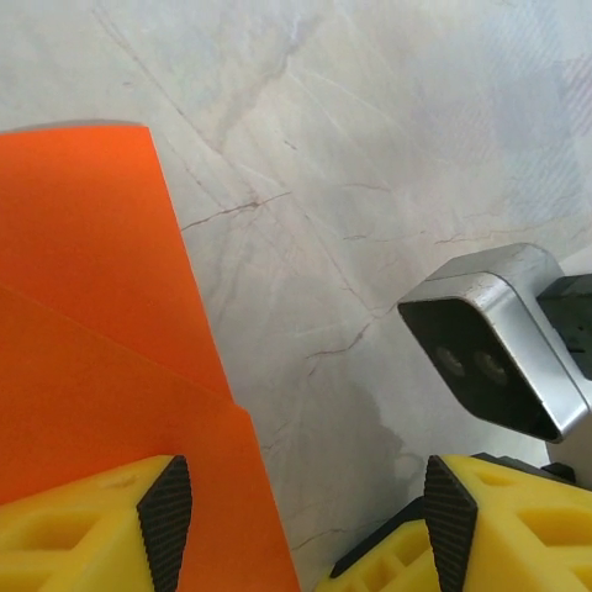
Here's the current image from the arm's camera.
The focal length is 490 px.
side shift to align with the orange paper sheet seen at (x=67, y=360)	Left: 4.5 cm.
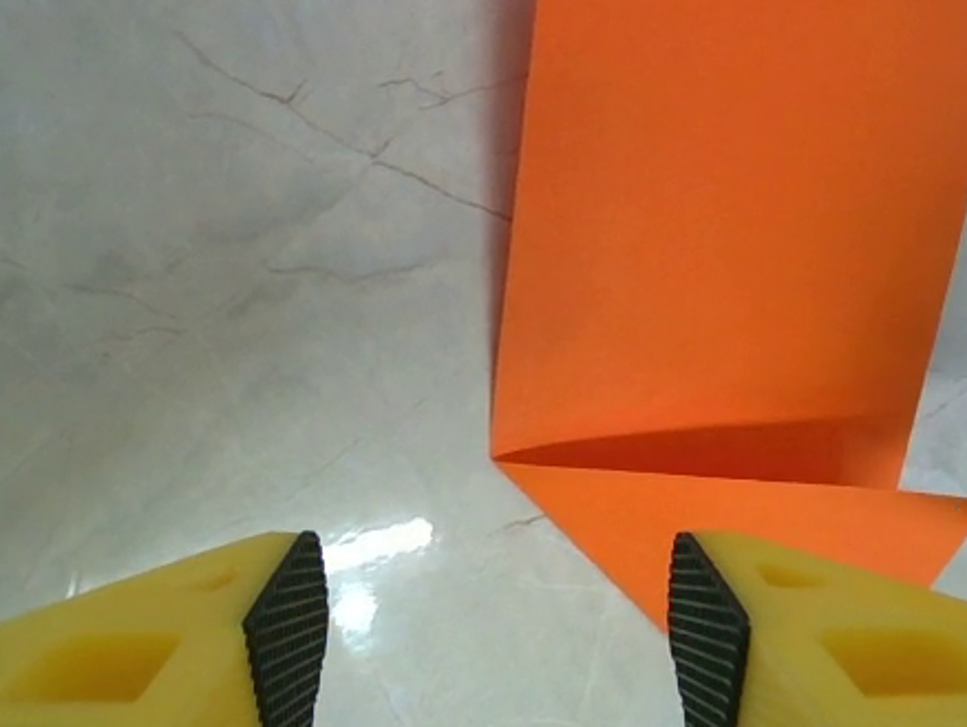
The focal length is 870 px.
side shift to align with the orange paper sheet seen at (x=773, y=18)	Right: 4.4 cm.
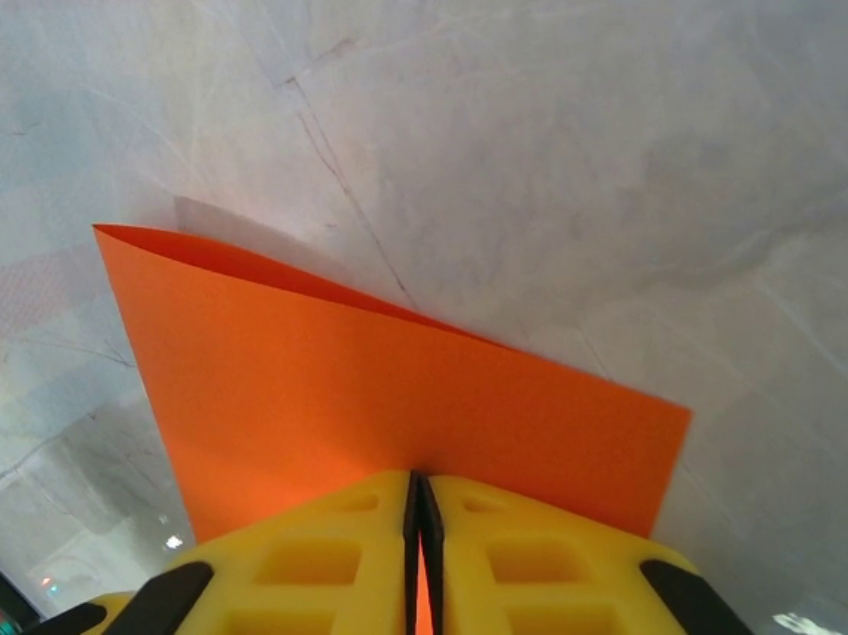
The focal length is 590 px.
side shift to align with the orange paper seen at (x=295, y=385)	Left: 2.1 cm.
